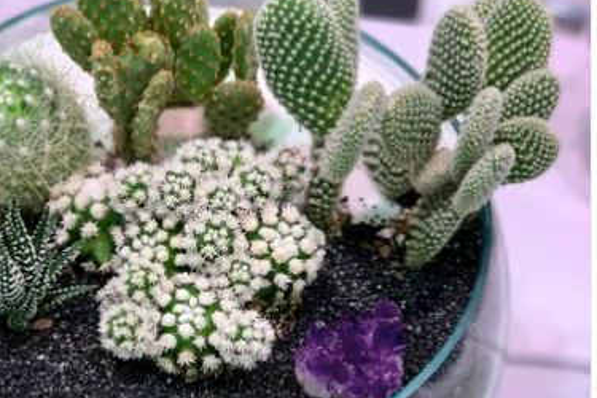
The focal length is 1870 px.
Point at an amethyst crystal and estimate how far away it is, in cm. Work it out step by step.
Location: (354, 358)
Opposite edges: (303, 387), (401, 330)
Apparent size = √((401 − 303)² + (387 − 330)²) = 113 px
Real size ≈ 4.1 cm
Distance = focal length × real size / apparent size = 1870 × 4.1 / 113 = 67.8 cm
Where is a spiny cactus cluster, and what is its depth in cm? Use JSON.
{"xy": [316, 59], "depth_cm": 69.0}
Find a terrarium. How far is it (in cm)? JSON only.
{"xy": [195, 269], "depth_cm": 69.8}
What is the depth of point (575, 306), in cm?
85.8
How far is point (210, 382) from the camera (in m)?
0.692
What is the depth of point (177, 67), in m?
0.730
